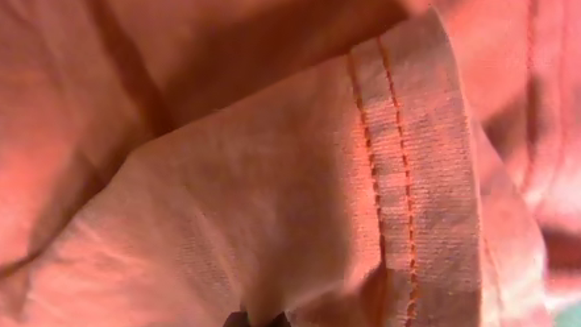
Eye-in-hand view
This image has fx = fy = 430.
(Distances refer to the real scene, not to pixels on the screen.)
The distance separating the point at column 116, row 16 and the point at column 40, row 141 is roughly 2.5 inches.
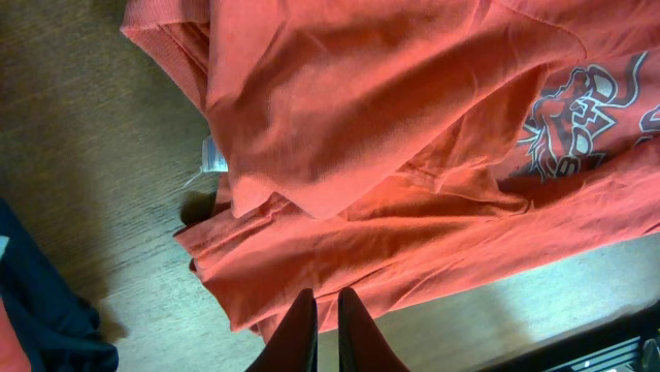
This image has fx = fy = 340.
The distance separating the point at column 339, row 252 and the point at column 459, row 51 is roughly 5.7 inches.
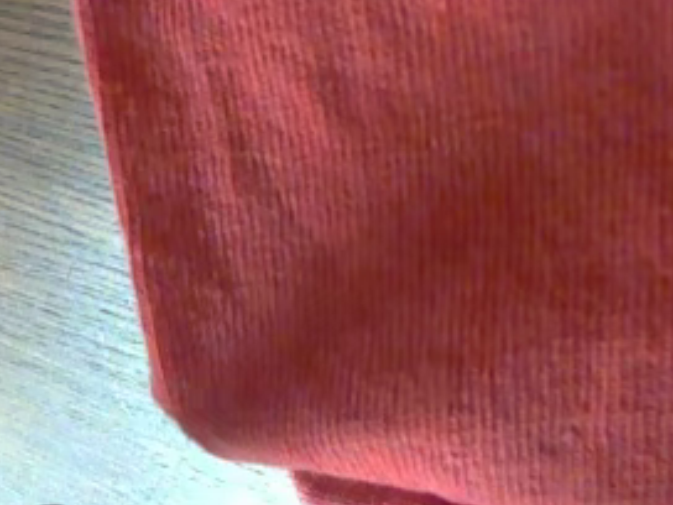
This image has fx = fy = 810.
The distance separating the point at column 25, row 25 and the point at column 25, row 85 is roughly 0.4 inches.
